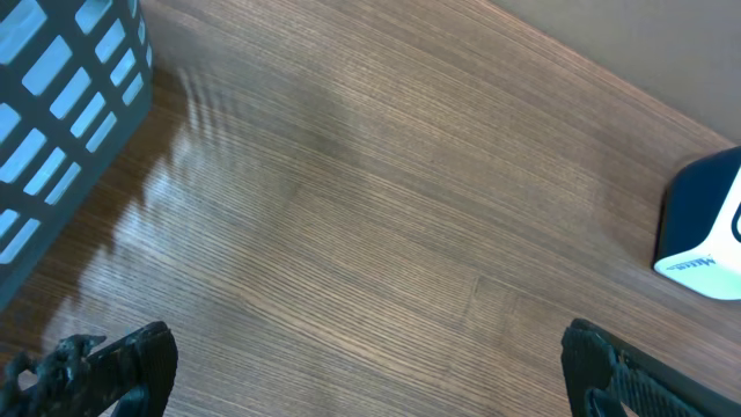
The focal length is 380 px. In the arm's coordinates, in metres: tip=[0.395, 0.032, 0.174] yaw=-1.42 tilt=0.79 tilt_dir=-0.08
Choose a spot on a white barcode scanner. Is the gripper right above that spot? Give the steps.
White barcode scanner: pixel (698, 242)
Where the gripper would land: (310, 333)
Gap right in the image ≈ 0.315 m
Gap up in the image ≈ 0.074 m
Image right, in the arm's axes = (cos(yaw), sin(yaw)) = (cos(-1.42), sin(-1.42)) = (0.150, -0.989)
Image up, in the arm's axes = (-sin(yaw), cos(yaw)) = (0.989, 0.150)
Move = gap right × image right + gap up × image up = 0.315 × (0.150, -0.989) + 0.074 × (0.989, 0.150) = (0.120, -0.300) m
New position = tip + move = (0.395, 0.032) + (0.120, -0.300) = (0.515, -0.268) m
Length of the move = √(0.120² + (-0.300)²) = 0.323 m
Lined up (within 0.02 m)? 0.323 ≥ 0.02, so no
